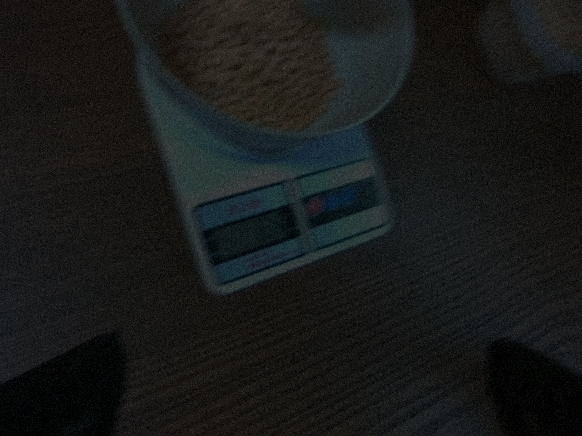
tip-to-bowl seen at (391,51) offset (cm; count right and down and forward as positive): +4.8, -5.8, +19.7
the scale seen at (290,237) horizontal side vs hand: left
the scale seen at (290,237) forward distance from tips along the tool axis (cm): 17.6
